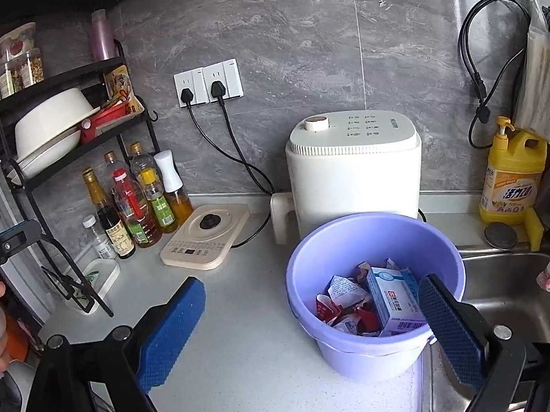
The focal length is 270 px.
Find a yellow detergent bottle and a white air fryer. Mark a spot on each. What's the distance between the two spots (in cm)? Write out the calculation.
Yellow detergent bottle: pixel (516, 159), depth ~ 42.4 cm
White air fryer: pixel (350, 161), depth ~ 33.9 cm
Difference across the image ~ 36.7 cm
Depth difference = 42.4 - 33.9 = 8.5 cm
Straight-line distance = sqrt(difference across the image**2 + depth difference**2) = sqrt(36.7**2 + 8.5**2) = 37.7 cm
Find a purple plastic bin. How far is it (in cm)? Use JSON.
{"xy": [372, 236], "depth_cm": 36.7}
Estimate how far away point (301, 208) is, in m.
0.409
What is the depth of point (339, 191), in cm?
36.2
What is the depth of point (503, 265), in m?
0.459
